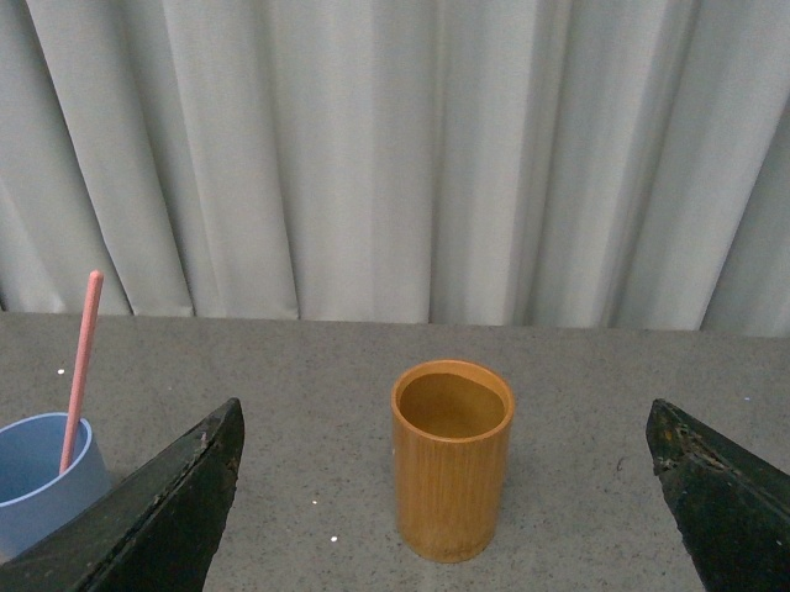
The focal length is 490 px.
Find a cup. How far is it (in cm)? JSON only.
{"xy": [453, 407], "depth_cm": 37.8}
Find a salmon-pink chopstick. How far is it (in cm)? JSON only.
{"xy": [94, 283], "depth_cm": 32.5}
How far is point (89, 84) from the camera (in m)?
0.48
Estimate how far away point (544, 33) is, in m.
0.47
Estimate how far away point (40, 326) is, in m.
0.63
